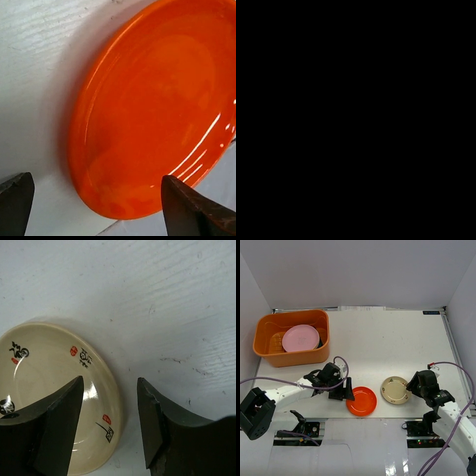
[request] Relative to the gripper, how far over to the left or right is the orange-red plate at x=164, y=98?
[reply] Right: 0.042 m.
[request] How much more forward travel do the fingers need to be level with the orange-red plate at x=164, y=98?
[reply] Around 0.055 m.
